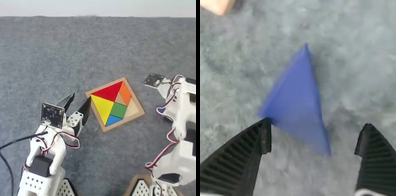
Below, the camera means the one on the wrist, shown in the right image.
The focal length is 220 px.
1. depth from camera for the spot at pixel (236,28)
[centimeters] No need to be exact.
It's about 11 centimeters away.
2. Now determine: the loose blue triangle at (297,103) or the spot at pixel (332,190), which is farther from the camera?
Probably the spot at pixel (332,190).
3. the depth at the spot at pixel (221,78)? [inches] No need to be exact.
5 inches or so.
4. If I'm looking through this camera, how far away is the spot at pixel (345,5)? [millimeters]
Roughly 99 millimeters.
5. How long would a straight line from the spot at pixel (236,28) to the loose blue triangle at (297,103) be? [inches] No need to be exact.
About 2 inches.
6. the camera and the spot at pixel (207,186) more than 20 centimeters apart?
No
